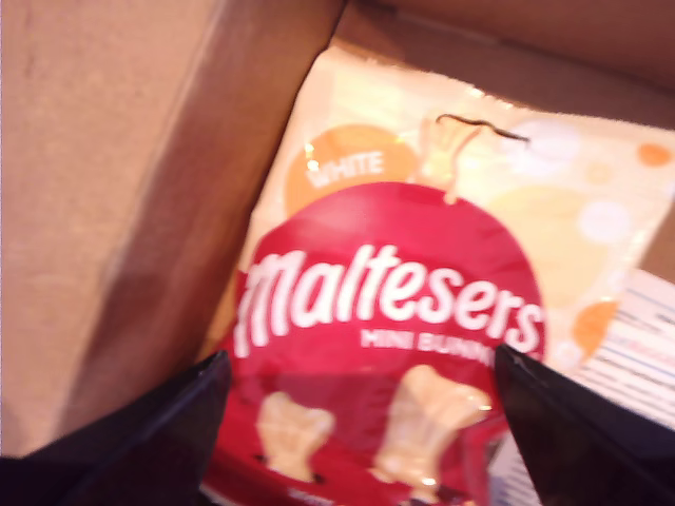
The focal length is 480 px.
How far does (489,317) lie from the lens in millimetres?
146

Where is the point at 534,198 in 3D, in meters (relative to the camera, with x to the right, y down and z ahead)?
(0.061, -0.019, 0.154)

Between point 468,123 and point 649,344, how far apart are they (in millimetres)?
91

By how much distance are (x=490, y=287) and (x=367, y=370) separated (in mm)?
46

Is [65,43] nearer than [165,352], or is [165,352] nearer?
[65,43]

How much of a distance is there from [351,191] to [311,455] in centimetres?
8.4

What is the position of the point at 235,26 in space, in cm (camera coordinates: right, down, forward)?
(-2.8, -6.1, 12.5)

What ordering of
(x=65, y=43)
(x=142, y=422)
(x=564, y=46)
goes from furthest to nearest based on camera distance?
(x=564, y=46), (x=65, y=43), (x=142, y=422)

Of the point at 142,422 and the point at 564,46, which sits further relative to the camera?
the point at 564,46

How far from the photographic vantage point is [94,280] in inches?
4.96

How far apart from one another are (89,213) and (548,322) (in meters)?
0.135

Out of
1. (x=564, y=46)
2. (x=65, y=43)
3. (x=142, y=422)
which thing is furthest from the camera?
(x=564, y=46)

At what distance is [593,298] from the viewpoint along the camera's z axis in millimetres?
149

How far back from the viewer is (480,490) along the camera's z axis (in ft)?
0.447

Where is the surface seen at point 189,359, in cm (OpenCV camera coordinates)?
(-5.7, 3.7, 17.6)

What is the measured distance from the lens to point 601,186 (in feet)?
0.500

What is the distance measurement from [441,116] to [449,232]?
0.129ft

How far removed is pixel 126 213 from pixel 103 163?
1.4 centimetres

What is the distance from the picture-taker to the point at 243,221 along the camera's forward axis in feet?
0.563

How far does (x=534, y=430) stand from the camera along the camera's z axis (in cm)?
10.9

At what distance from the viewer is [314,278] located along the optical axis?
15.3 cm

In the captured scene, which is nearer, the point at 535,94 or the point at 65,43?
the point at 65,43

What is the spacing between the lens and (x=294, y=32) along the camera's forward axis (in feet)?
0.500
